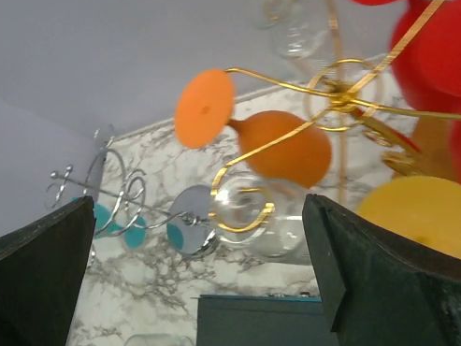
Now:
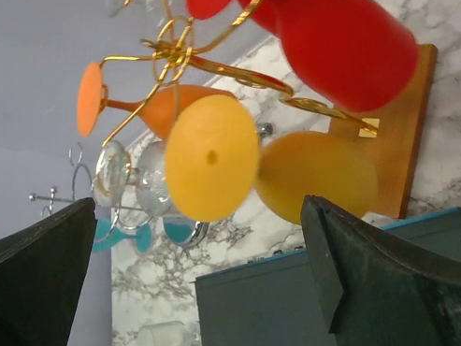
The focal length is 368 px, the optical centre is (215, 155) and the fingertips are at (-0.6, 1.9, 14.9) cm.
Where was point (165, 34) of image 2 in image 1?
[329, 71]
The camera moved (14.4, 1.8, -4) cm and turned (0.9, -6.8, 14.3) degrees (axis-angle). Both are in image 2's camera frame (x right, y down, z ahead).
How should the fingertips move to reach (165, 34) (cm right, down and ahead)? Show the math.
Match in image 1: (329, 71)
Lens distortion: small
With the camera's turn undone = (329, 71) rotated by (-0.9, 6.8, -14.3) degrees = (353, 42)
Disparity in x = 353 - 165 = 188 px
Pixels from centre = 353 - 215 = 138 px
Depth = (focal length * move right - pixels from centre * move ahead) / disparity = (368 * 14.4 - 138 * (-4)) / 188 = (5299.2 - (-552)) / 188 = 5851.2 / 188 = 31.1 cm
Right of the camera = (x - centre x) * depth / focal length = (165 - 215) * 31.1 / 368 = -4.2 cm
Down from the camera = (y - centre y) * depth / focal length = (34 - 155) * 31.1 / 368 = -10.2 cm
From the fingertips = (right, down, depth) - fingertips = (-4.2, -10.2, 31.1) - (-0.6, 1.9, 14.9) = (-3.6, -12.1, 16.2) cm
Between the fingers? no
